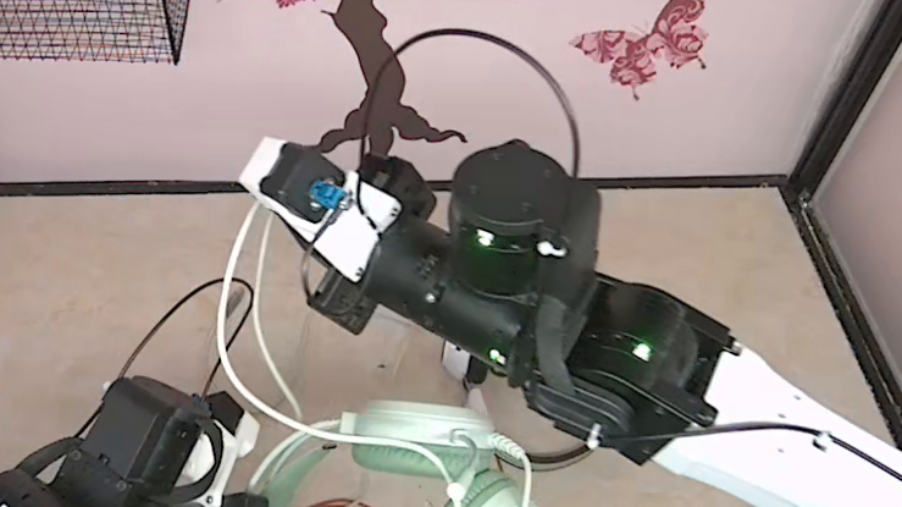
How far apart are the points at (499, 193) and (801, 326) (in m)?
0.84
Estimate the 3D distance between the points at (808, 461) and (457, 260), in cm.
19.5
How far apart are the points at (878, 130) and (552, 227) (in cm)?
95.9
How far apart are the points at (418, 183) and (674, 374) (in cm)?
18.4
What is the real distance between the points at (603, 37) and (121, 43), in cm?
60.1
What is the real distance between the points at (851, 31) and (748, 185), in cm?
24.1
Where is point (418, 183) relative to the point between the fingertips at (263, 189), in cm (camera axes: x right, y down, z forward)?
9.8, 0.1, -4.9
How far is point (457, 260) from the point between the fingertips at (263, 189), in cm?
18.1
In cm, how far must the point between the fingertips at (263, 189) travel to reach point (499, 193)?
20.5
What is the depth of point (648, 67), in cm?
115.6
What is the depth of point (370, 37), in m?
1.10
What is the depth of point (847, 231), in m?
1.21
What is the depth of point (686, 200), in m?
1.20
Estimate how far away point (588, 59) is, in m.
1.14
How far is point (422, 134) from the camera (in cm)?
122.7
